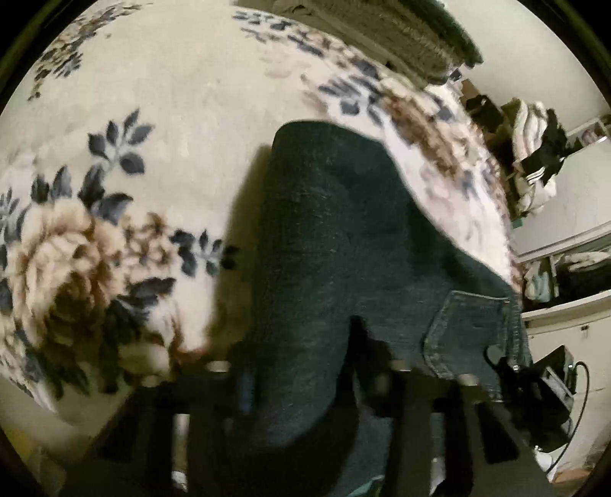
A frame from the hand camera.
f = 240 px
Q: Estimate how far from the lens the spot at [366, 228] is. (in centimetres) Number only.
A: 14.8
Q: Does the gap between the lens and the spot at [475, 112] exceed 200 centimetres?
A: no
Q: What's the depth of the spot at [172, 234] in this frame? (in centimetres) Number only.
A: 11.2
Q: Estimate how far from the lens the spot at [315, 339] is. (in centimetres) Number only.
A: 8.8
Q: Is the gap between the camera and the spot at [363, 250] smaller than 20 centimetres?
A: yes
